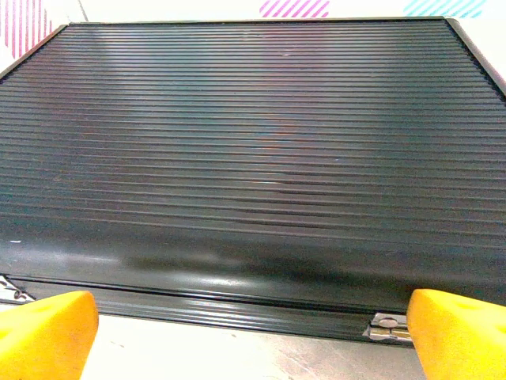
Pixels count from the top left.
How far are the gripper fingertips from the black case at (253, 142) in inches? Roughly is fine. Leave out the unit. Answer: 3
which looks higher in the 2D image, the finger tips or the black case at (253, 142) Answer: the black case at (253, 142)
